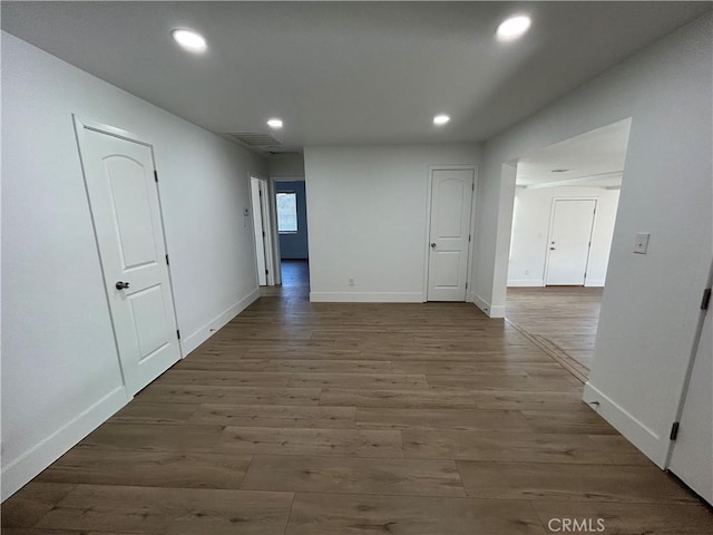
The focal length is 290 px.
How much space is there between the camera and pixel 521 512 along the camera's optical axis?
1.41m

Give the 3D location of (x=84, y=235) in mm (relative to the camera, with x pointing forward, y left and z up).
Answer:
(1913, 1827, 213)

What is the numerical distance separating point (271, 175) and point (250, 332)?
326 centimetres

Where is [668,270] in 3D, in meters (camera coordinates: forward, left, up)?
(1.59, -1.74, -0.02)

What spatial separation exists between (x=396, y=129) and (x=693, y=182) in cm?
262

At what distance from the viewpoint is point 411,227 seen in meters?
4.52

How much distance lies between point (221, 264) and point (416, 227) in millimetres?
2901

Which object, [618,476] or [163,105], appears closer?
[618,476]

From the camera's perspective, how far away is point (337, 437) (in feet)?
6.18

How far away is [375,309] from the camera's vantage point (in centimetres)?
444

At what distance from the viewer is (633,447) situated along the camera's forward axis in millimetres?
1786

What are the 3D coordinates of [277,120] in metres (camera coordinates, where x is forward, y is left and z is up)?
(3.04, 0.84, 1.56)

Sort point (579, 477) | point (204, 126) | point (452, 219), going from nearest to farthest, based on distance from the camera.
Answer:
point (579, 477) < point (204, 126) < point (452, 219)

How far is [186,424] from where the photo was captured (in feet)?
6.64

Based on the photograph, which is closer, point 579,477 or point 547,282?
point 579,477

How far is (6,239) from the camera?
1.48m

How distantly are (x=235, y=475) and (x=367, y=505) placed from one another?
761 millimetres

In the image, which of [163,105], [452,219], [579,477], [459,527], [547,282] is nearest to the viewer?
[459,527]

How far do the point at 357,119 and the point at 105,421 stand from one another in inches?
132

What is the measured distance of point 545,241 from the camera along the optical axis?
20.4 feet

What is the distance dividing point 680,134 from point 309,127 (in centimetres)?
302

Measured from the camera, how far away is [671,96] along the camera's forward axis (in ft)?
5.14

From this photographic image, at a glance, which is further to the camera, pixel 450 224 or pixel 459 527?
pixel 450 224
